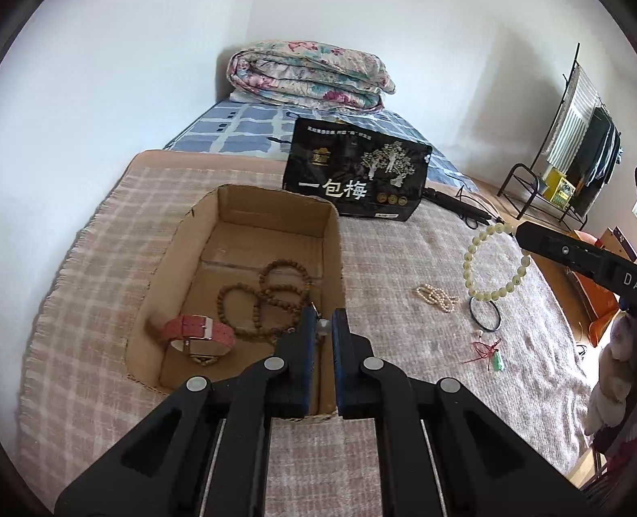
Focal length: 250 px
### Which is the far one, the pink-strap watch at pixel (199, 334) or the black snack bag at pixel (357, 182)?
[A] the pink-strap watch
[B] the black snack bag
[B] the black snack bag

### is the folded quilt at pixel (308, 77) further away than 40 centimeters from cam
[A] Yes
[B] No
[A] Yes

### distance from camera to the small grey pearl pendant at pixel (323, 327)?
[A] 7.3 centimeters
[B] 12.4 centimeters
[B] 12.4 centimeters

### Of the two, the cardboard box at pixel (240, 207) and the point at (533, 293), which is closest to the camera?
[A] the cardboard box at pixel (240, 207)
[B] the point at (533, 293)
[A] the cardboard box at pixel (240, 207)

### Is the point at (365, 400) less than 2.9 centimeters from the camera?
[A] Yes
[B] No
[B] No

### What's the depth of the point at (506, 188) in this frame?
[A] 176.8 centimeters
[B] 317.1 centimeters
[A] 176.8 centimeters

